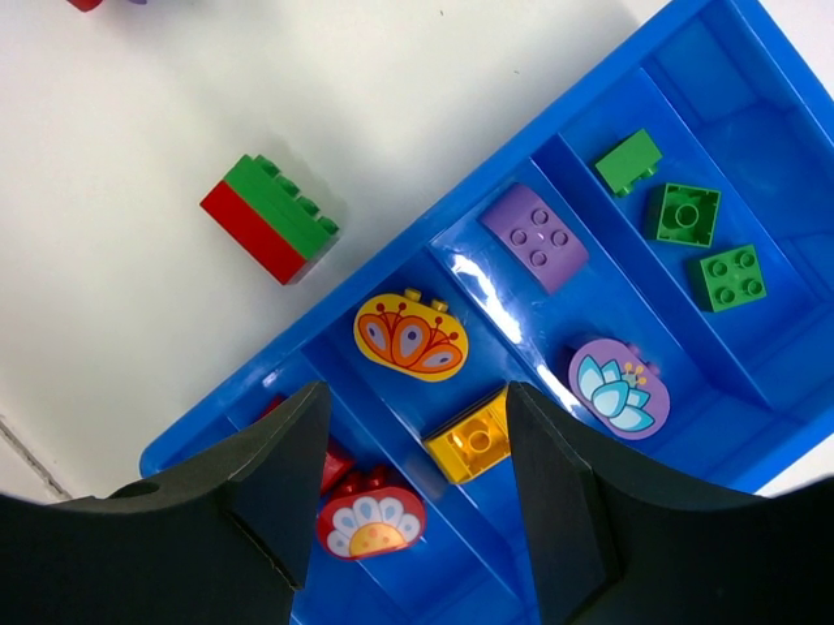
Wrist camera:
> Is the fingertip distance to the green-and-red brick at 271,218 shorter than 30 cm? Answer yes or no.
Yes.
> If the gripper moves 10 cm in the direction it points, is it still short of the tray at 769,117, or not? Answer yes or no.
Yes.
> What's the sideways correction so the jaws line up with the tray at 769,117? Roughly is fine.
17 cm right.
